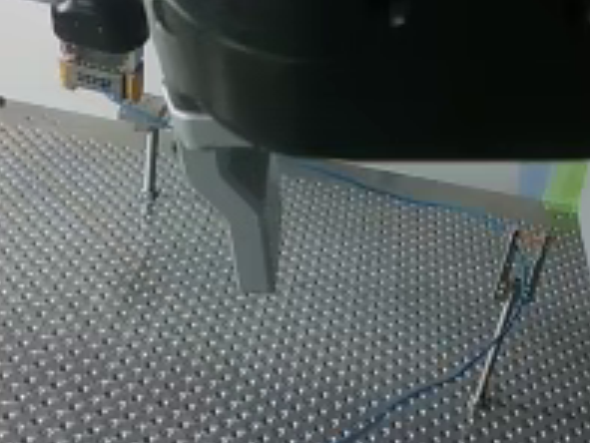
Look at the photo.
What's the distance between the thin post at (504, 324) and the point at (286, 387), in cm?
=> About 18.2 cm apart.
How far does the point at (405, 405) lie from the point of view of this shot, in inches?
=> About 28.7 in.
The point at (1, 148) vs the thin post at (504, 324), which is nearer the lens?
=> The thin post at (504, 324) sits closer.
